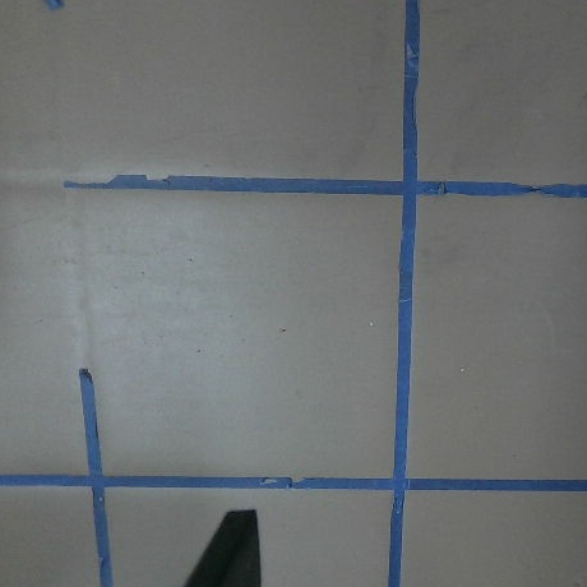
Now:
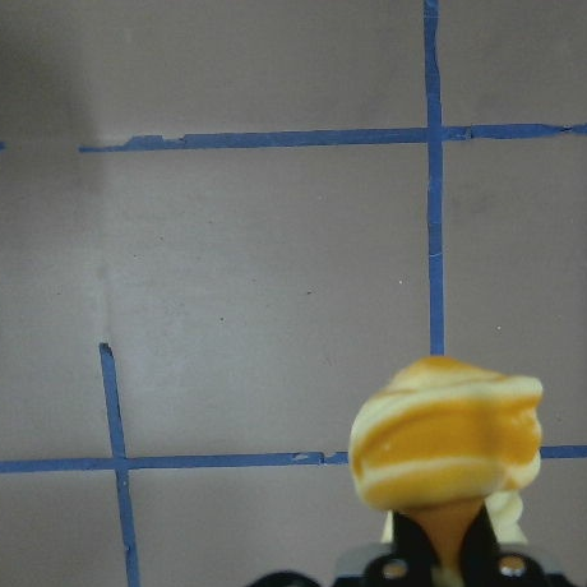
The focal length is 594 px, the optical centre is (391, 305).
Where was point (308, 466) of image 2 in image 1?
[276, 490]
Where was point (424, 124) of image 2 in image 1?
[400, 177]
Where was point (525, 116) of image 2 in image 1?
[496, 175]
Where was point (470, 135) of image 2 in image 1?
[443, 190]
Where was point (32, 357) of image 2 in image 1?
[13, 379]
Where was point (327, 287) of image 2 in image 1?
[301, 326]
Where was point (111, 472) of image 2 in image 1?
[88, 489]
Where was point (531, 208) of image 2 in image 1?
[498, 261]
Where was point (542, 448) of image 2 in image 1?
[496, 481]
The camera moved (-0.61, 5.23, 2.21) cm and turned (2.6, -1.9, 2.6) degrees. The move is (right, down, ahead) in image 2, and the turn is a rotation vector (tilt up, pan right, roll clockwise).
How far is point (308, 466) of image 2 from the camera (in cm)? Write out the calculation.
Match in image 1: (276, 490)
Lens distortion: small
Without the rotation = (276, 490) rotated by (-2.6, 1.9, -2.6) degrees = (304, 524)
Disparity in y = 524 − 466 = 58 px
Pixels from centre = 524 − 305 = 219 px
Depth = (focal length × move down − pixels from centre × move ahead) / disparity = (594 × 5.23 − 219 × 2.21) / 58 = (3106.62 − 483.99) / 58 = 2622.63 / 58 = 45.2 cm
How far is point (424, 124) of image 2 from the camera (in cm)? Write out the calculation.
Match in image 1: (400, 177)
Lens distortion: small
Without the rotation = (400, 177) rotated by (-2.6, 1.9, -2.6) degrees = (414, 204)
Disparity in y = 204 − 124 = 80 px
Pixels from centre = 204 − 305 = -101 px
Depth = (focal length × move down − pixels from centre × move ahead) / disparity = (594 × 5.23 − (-101) × 2.21) / 80 = (3106.62 − (-223.21)) / 80 = 3329.83 / 80 = 41.6 cm
